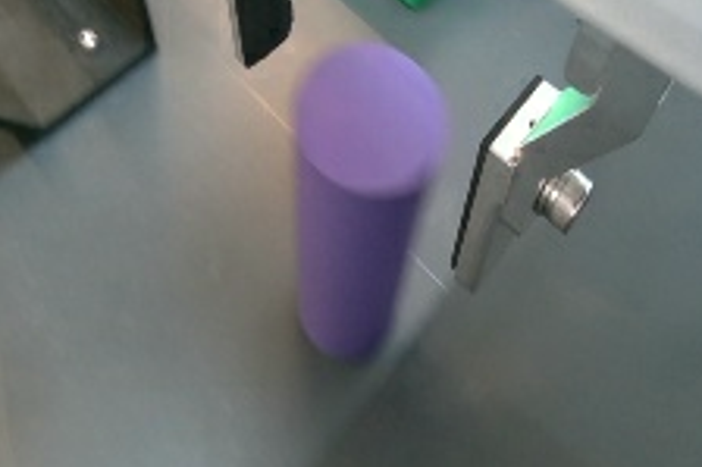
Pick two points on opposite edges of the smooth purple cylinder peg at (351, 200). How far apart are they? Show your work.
Physical span ≈ 4.1 cm
Edges: (299, 200), (421, 200)
Span in pixels = 421 − 299 = 122 px
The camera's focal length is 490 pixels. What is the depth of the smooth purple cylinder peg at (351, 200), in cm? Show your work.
Distance = focal length × physical span / span in pixels = 490 × 4.1 / 122 = 16.5 cm
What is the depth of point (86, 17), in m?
0.307
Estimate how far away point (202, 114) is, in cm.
28.7
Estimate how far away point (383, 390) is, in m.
0.209
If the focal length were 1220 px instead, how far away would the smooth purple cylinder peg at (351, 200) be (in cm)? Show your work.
Distance = focal length × physical span / span in pixels = 1220 × 4.1 / 122 = 41.0 cm
